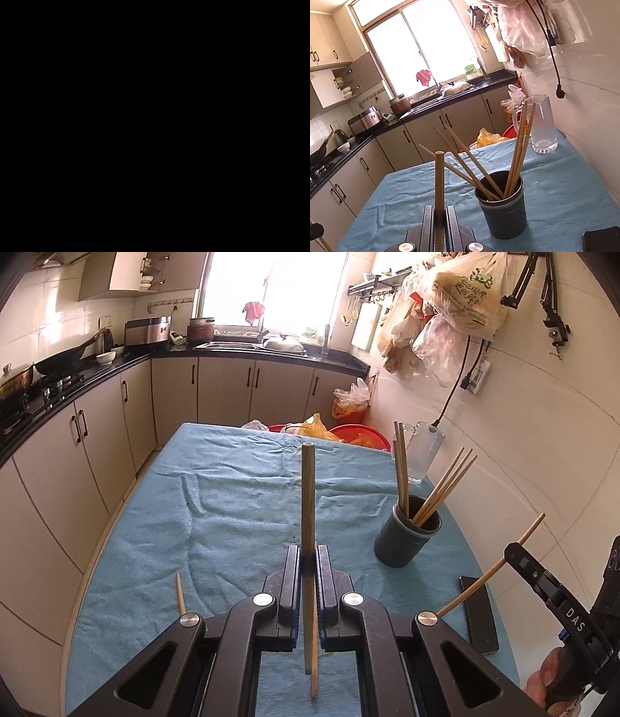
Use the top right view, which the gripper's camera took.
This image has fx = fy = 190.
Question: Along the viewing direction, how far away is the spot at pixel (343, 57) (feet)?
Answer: 5.9 feet

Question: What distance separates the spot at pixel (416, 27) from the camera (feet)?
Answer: 6.3 feet

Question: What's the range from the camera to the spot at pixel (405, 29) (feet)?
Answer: 6.4 feet

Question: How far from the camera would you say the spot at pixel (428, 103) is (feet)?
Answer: 6.2 feet

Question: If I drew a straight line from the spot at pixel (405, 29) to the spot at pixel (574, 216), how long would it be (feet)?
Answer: 7.6 feet

